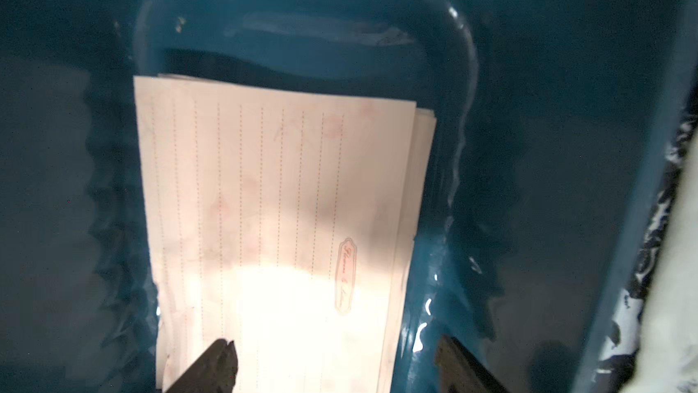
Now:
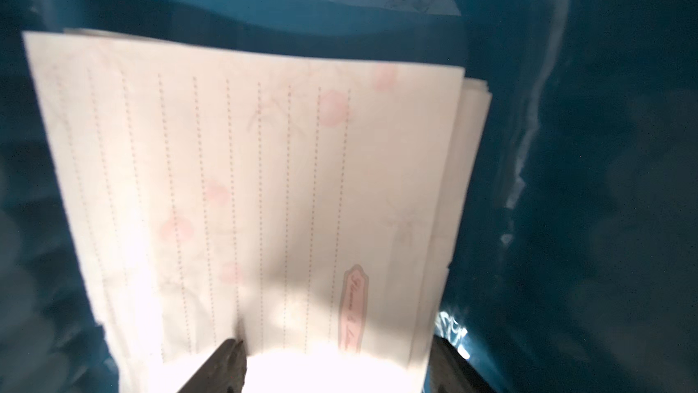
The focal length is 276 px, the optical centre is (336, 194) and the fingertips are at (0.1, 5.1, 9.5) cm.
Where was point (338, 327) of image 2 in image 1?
[335, 283]
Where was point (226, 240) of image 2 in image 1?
[253, 220]
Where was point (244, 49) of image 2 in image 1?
[274, 88]
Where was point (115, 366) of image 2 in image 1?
[161, 321]
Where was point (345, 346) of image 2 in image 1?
[339, 299]
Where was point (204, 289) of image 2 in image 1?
[235, 257]
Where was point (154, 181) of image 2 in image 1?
[207, 171]
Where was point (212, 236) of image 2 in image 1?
[244, 216]
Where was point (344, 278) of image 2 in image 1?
[339, 248]
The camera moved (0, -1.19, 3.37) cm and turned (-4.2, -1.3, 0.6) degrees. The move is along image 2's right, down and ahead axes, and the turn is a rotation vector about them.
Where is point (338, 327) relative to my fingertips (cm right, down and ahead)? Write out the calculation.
Same point in image 1: (335, 283)
Lens distortion: small
Without the rotation = (335, 283) rotated by (4.2, 1.3, -0.6) degrees = (342, 261)
Shift in y = 261 - 327 = -66 px
Pixels from centre = 261 - 194 = 67 px
Depth = (focal length × move down - pixels from centre × move ahead) / shift = (276 × (-1.19) - 67 × 3.37) / (-66) = (-328.44 - 225.79) / (-66) = -554.23 / (-66) = 8.4 cm
Right of the camera ≈ 0.1 cm
Down from the camera ≈ 3.7 cm
Offset = (right, down, depth) - fingertips = (0.1, 3.7, 8.4) - (0.1, 5.1, 9.5) = (0.0, -1.4, -1.1) cm
Between the fingers? maybe
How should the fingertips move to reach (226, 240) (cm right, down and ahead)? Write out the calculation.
Same point in image 1: (253, 220)
Lens distortion: small
Without the rotation = (253, 220) rotated by (4.2, 1.3, -0.6) degrees = (260, 200)
Shift in y = 200 - 240 = -40 px
Pixels from centre = 200 - 194 = 6 px
Depth = (focal length × move down - pixels from centre × move ahead) / shift = (276 × (-1.19) - 6 × 3.37) / (-40) = (-328.44 - 20.22) / (-40) = -348.66 / (-40) = 8.7 cm
Right of the camera ≈ -3.5 cm
Down from the camera ≈ 1.3 cm
Offset = (right, down, depth) - fingertips = (-3.5, 1.3, 8.7) - (0.1, 5.1, 9.5) = (-3.6, -3.8, -0.8) cm
Between the fingers? no
